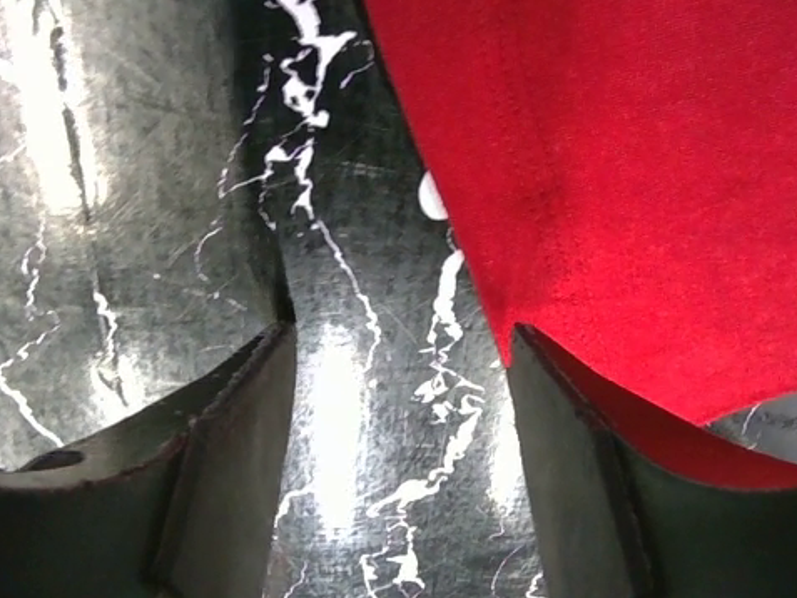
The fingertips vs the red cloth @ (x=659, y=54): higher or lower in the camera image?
Lower
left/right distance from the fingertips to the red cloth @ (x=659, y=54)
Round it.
Right by 2 in
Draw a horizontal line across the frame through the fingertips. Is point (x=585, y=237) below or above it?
Above
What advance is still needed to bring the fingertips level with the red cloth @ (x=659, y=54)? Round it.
1 in
